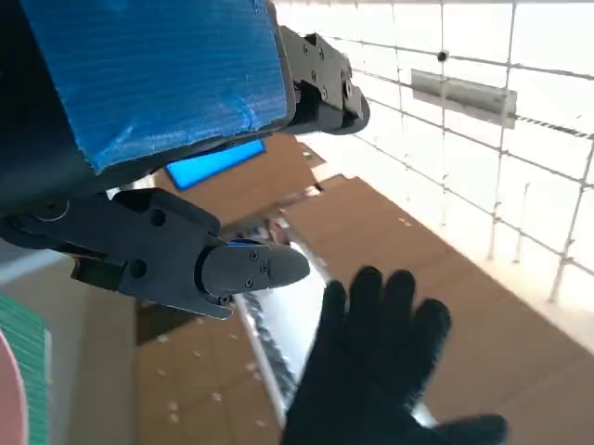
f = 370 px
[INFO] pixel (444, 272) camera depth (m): 2.37
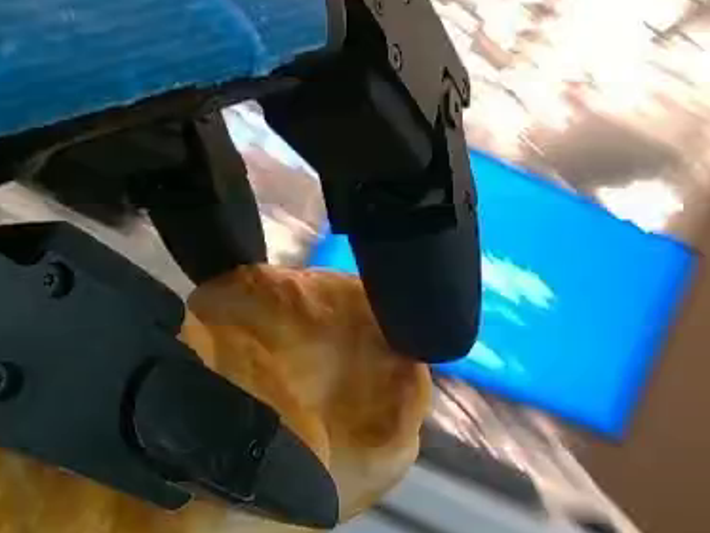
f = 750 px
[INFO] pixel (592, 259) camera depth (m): 1.31
